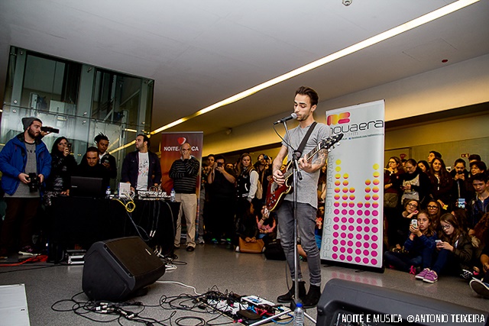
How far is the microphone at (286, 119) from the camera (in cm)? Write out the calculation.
Edges: (273, 124), (296, 113)
True span across the line of sight ≈ 15.8 cm
Span in pixels = √((296 - 273)² + (124 - 113)²) = 25 px
Focal length ≈ 330 px
Depth = focal length × true span / span in pixels = 330 × 15.8 / 25 = 208.6 cm
